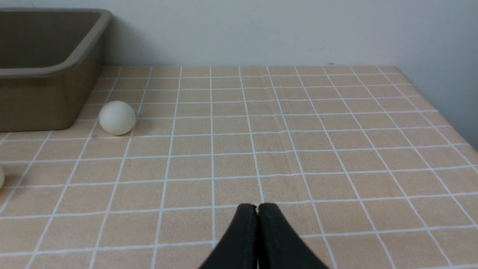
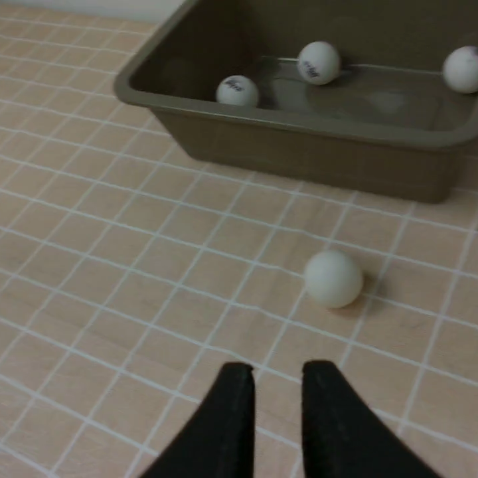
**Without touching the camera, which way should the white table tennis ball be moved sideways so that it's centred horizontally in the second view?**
Left.

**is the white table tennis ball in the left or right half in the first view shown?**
Left.

